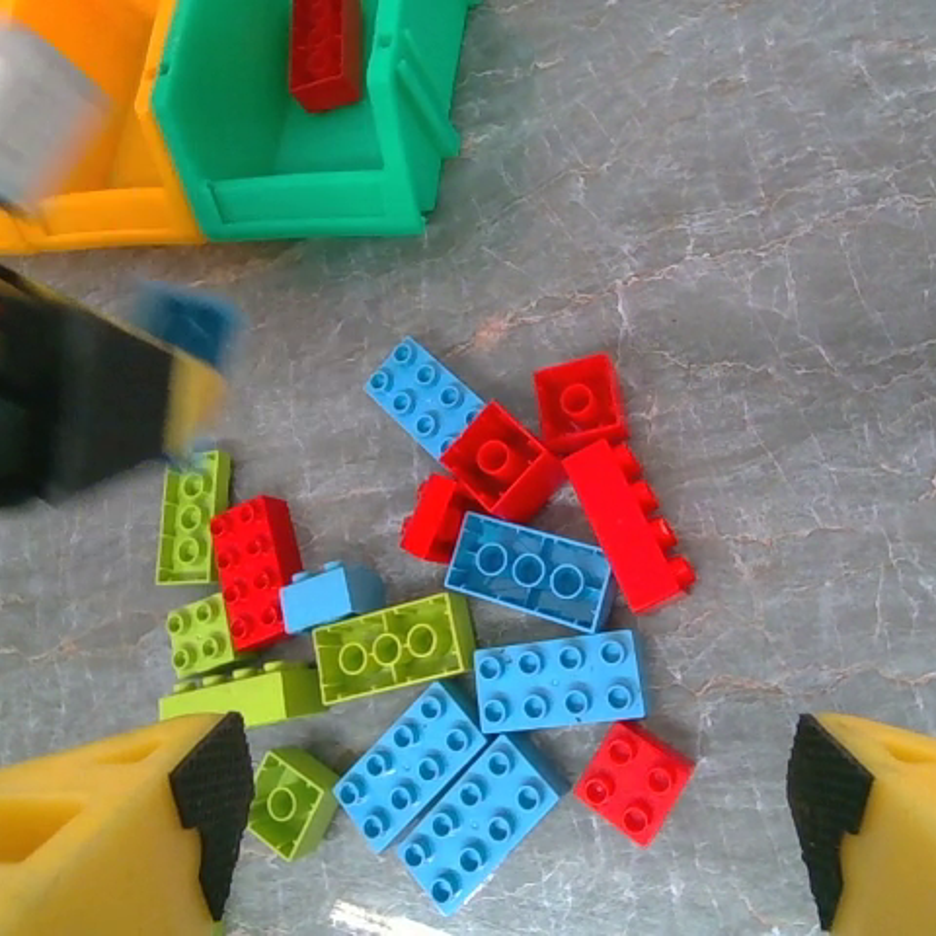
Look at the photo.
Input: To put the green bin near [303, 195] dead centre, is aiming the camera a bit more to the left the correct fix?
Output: yes
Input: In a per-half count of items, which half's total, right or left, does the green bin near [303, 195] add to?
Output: left
